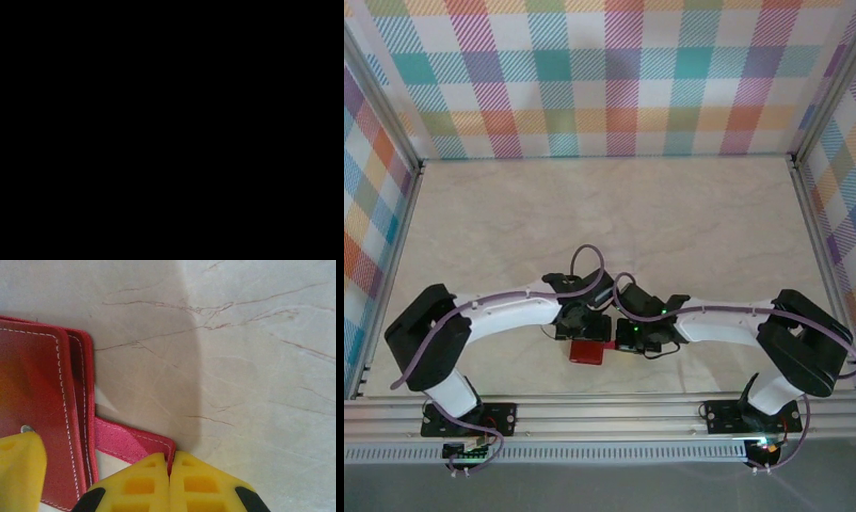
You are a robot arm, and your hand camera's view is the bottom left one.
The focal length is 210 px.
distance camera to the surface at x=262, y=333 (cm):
6
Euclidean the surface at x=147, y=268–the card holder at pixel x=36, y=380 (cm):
6
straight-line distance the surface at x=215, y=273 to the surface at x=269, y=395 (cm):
4
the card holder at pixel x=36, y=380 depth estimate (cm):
9
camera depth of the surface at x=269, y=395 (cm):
7
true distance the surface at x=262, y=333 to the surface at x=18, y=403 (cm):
11
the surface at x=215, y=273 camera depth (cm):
6
